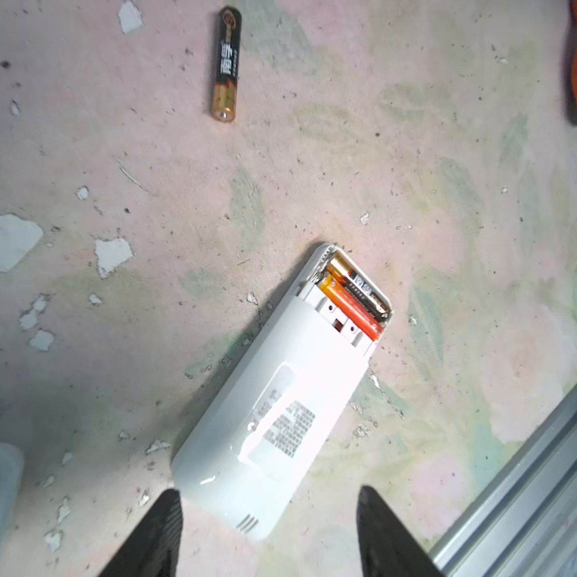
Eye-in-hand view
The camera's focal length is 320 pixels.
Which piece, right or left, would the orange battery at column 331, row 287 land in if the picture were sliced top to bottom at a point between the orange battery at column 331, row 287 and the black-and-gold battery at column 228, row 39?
right
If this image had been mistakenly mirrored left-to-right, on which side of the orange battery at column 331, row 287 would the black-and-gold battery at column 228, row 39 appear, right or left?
right
